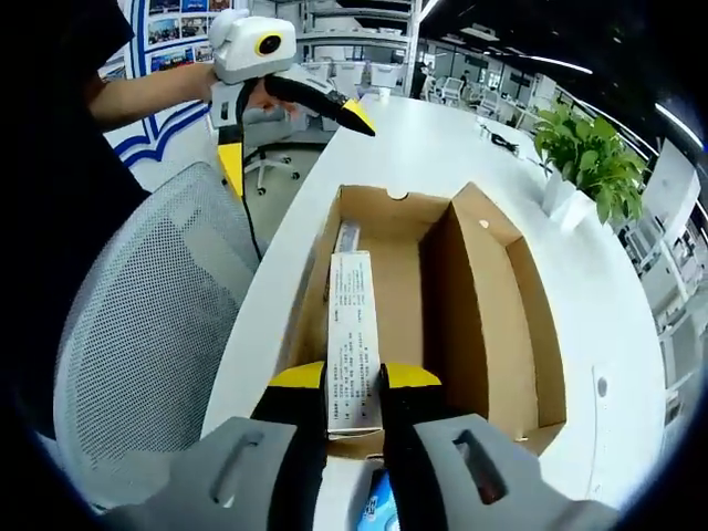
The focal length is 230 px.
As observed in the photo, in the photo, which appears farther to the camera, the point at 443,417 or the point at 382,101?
the point at 382,101

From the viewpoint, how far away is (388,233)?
348 millimetres

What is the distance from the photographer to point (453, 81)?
3.706 m

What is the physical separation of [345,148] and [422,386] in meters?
0.620

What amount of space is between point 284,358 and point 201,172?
25.0 centimetres

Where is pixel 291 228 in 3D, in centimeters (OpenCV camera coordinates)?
(-10.4, -5.5, 37.0)

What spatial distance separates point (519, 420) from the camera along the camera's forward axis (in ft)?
0.477

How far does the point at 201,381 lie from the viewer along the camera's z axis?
0.232 meters

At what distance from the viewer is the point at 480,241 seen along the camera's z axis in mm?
273

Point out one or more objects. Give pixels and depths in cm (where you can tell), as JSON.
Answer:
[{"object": "tube", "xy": [345, 238], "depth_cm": 31.4}, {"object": "mesh chair", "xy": [133, 332]}, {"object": "long white printed carton", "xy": [352, 332], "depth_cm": 12.6}]

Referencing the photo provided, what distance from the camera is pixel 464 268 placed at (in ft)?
0.755

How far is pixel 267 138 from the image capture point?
60.57 inches

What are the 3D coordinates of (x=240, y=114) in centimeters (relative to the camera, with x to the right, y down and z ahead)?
(-10.4, -13.4, 16.2)

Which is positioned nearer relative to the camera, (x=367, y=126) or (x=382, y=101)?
(x=367, y=126)

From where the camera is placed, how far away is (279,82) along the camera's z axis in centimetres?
18.6

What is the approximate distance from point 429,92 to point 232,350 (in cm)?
595.6

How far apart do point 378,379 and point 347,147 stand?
612mm

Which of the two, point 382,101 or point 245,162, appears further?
point 245,162
